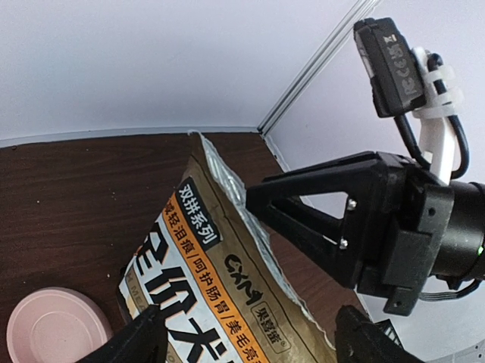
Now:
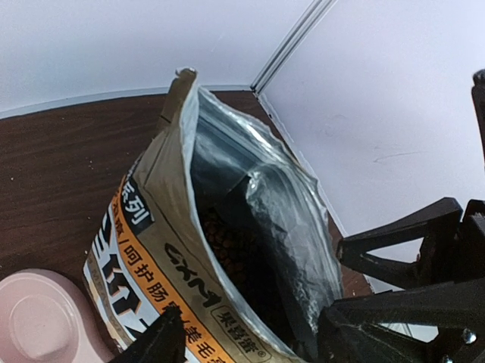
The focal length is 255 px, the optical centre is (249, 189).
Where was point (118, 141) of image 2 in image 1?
[139, 176]
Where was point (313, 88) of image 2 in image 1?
[316, 131]
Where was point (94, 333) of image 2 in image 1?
hidden
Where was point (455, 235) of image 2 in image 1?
moved
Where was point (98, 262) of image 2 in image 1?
[140, 278]
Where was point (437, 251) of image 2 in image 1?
moved
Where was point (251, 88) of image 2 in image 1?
[258, 129]
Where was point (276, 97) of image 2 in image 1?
[281, 139]
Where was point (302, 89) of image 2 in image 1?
[306, 132]
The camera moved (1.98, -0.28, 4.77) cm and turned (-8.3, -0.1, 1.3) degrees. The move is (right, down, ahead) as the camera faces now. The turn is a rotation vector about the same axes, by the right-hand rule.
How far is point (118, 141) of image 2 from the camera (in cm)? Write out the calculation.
Match in image 1: (139, 176)
Lens distortion: too large to triangulate
Depth by eye ≈ 41.8 cm
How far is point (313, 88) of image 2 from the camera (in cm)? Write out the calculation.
Match in image 1: (316, 131)
Lens distortion: too large to triangulate
Depth by eye ≈ 61.9 cm
